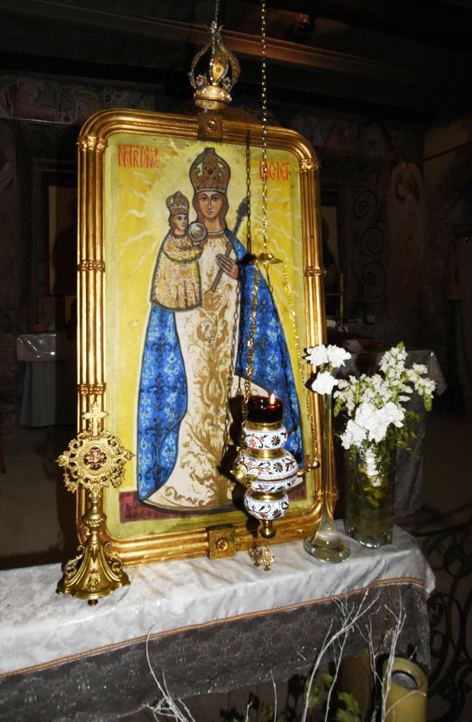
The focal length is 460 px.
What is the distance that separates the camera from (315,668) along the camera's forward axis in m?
1.12

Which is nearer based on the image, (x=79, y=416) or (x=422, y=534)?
(x=79, y=416)

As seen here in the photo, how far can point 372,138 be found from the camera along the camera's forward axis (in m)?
7.16

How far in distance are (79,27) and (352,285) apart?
588 cm

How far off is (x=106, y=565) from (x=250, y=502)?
1.40ft

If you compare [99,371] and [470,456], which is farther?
[470,456]

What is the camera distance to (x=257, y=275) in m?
1.41

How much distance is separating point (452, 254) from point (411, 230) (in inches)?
34.2

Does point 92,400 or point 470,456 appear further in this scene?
point 470,456

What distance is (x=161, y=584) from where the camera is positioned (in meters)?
1.30

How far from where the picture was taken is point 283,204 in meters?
1.63

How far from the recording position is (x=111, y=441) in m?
1.28

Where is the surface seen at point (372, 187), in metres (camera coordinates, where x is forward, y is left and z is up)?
(8.38, -2.46, 3.12)

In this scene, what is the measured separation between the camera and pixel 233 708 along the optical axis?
1.87 m

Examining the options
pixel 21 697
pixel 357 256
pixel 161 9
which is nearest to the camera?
pixel 21 697

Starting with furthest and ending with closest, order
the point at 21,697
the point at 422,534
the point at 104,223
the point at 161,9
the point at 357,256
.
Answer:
1. the point at 357,256
2. the point at 161,9
3. the point at 422,534
4. the point at 104,223
5. the point at 21,697

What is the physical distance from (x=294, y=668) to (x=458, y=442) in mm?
4838

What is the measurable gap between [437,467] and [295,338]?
3684 millimetres

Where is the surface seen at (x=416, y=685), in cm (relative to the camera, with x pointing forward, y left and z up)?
(107, -41, -75)

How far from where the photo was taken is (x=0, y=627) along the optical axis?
1127mm

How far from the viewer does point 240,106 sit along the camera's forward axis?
20.4ft

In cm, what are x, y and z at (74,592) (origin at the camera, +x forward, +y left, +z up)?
(122, 42, -61)

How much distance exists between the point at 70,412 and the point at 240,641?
205 inches
